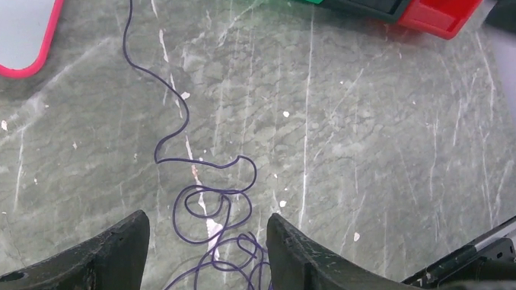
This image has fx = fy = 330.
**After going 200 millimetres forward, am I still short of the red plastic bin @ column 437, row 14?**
yes

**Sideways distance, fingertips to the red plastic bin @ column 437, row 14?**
My estimate is 280 millimetres right.

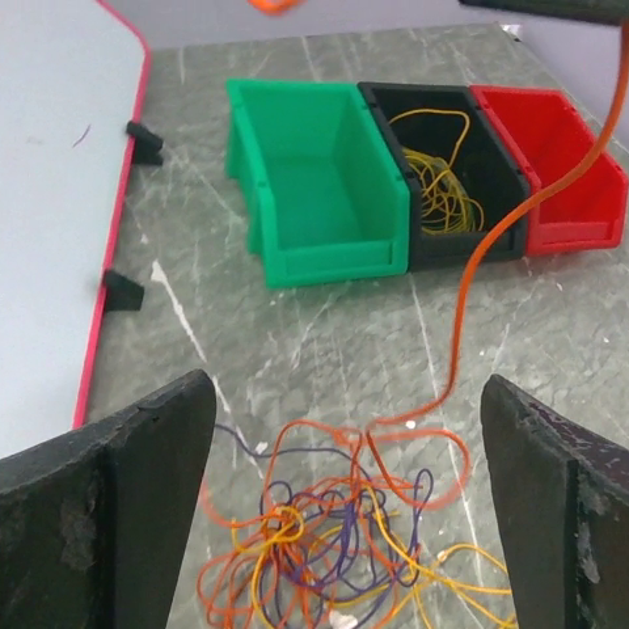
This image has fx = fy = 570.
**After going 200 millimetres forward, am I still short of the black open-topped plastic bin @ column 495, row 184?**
yes

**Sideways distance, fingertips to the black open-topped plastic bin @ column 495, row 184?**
My estimate is 121 millimetres right.

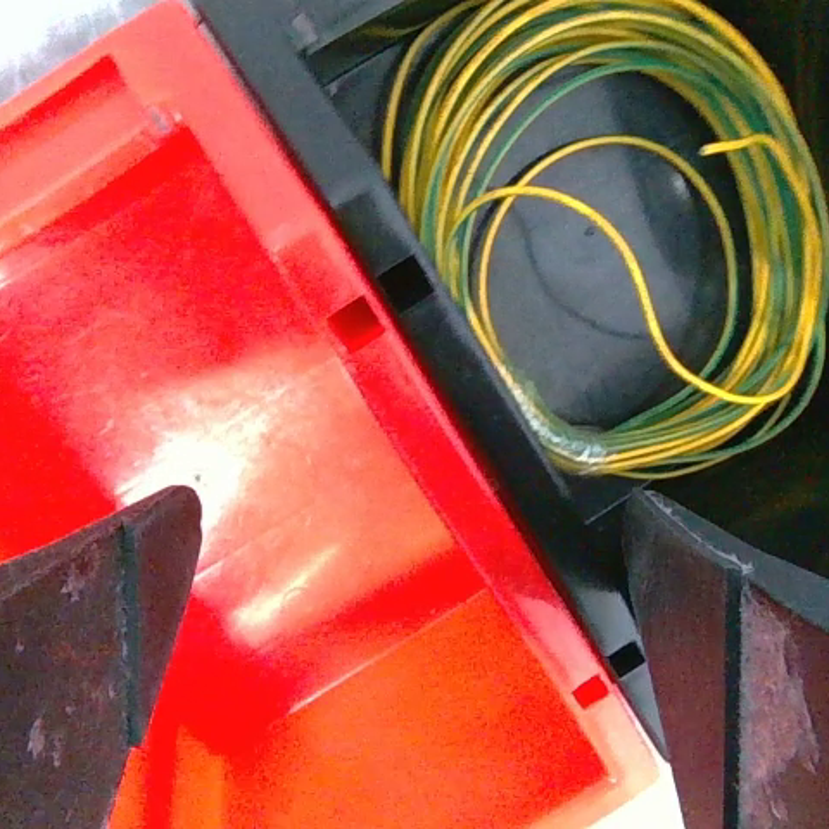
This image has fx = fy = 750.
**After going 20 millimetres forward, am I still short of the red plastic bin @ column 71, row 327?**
yes

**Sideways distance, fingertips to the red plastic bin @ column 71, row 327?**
My estimate is 80 millimetres left.

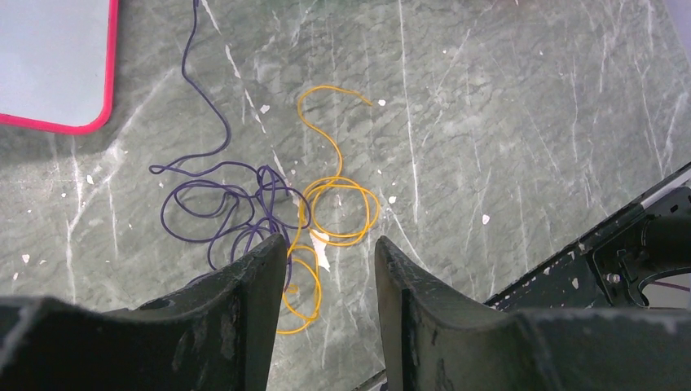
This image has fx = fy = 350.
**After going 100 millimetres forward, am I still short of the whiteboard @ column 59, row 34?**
yes

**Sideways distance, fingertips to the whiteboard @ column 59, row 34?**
My estimate is 185 millimetres left.

